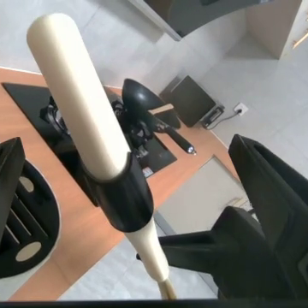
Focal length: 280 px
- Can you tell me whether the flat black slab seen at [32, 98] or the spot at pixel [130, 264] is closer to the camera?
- The flat black slab seen at [32, 98] is in front.
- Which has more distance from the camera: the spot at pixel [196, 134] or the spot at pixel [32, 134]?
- The spot at pixel [196, 134] is further.
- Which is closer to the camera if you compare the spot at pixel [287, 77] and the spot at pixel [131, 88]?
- That would be the spot at pixel [131, 88].
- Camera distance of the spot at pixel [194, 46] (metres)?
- That's 1.58 m.
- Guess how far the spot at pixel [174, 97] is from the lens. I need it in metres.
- I'd estimate 1.86 m.
